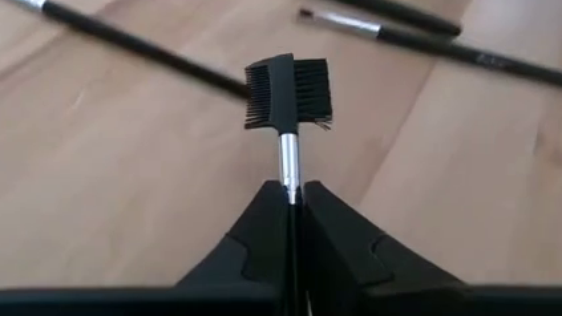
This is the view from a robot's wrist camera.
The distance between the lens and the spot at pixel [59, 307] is 34 millimeters.
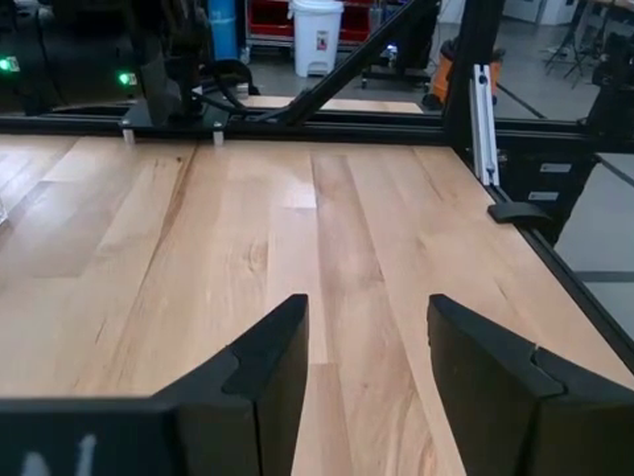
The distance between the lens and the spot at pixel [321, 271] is 346 millimeters.
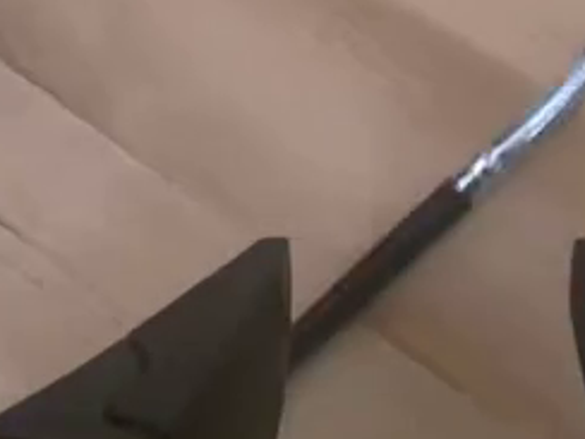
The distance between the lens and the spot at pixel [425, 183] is 135 millimeters.
